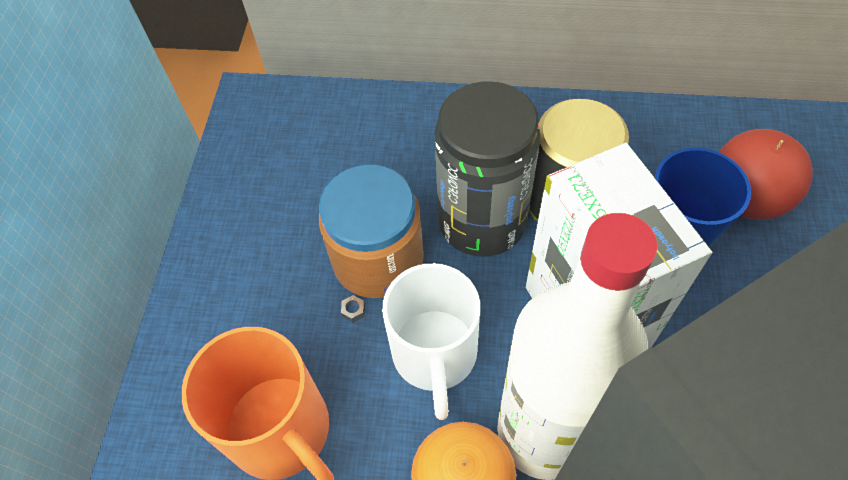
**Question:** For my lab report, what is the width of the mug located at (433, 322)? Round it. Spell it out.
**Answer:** seven centimetres

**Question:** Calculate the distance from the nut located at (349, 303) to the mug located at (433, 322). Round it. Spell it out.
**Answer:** eight centimetres

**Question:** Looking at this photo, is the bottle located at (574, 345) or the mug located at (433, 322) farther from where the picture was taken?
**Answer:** the mug

